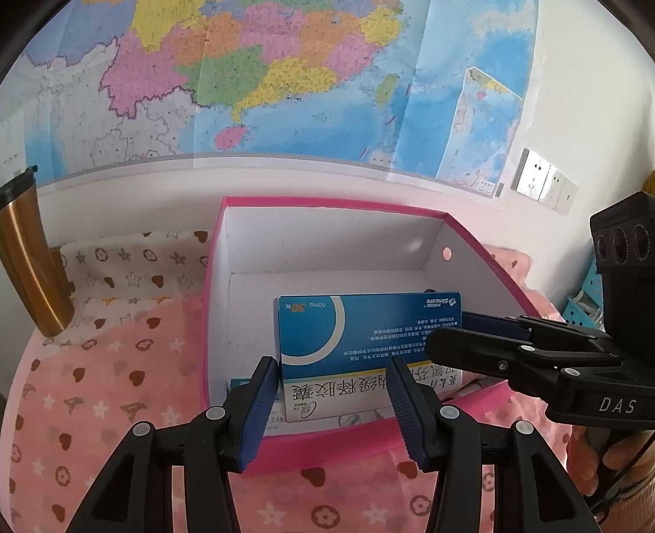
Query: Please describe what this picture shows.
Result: The picture shows black gripper jaws in front of an open white bin with pink edges containing a blue and white medicine box, on a pink patterned cloth, with a second gripper held by a hand at the right, a brown tumbler at the left and a map on the wall behind.
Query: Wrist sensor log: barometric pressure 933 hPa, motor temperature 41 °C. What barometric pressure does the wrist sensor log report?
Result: The reported barometric pressure is 933 hPa.
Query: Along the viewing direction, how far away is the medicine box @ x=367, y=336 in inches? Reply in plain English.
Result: 4.7in, roughly.
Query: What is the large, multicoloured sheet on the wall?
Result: It is a map.
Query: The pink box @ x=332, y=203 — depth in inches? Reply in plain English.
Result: It's 11.6in away.
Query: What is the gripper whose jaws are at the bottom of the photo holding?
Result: Its jaws are open on either side of the blue and white box, and it does not appear to be holding anything.
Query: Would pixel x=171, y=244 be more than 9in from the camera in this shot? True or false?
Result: true
